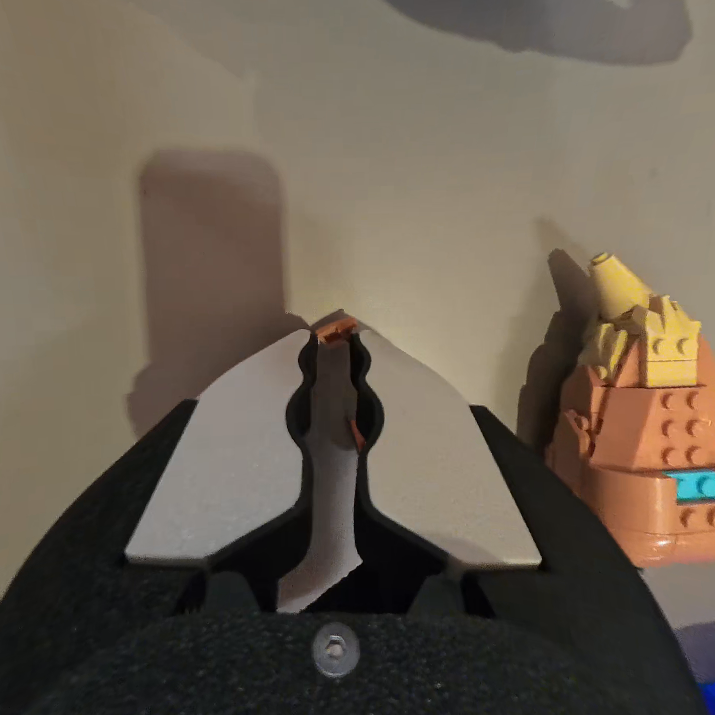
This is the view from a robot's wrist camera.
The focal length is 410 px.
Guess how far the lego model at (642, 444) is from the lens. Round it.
Close to 0.13 m.
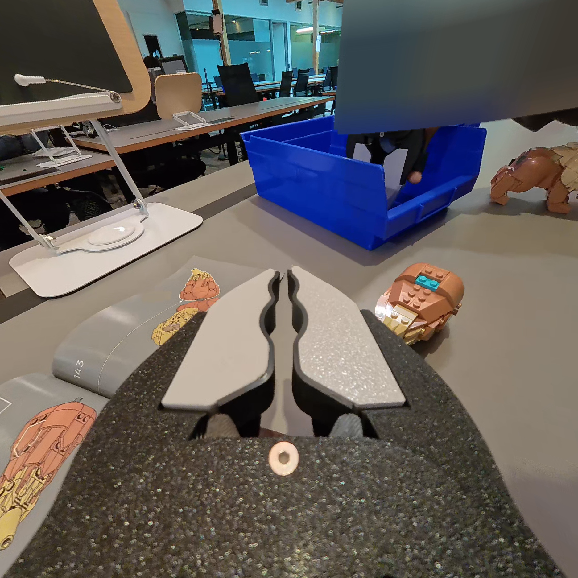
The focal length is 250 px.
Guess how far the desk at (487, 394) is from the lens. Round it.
Close to 0.17 m.
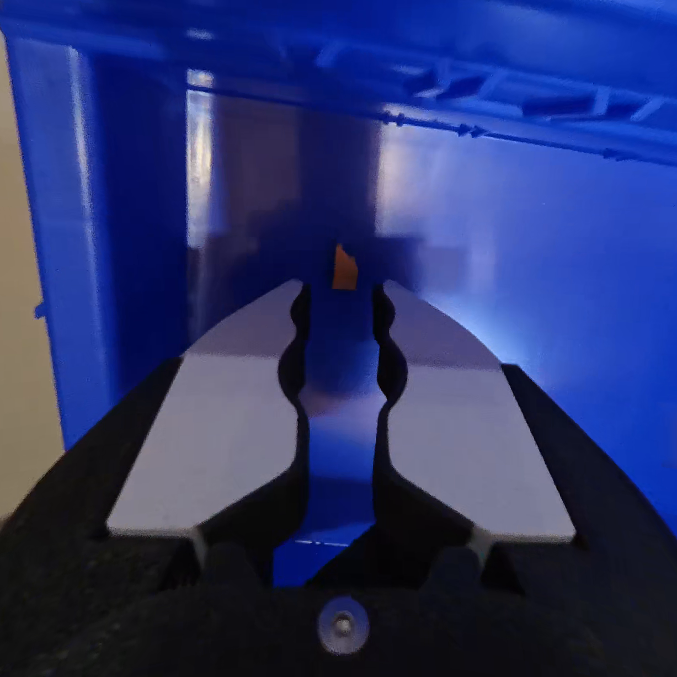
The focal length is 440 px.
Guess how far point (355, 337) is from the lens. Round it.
Close to 0.16 m.
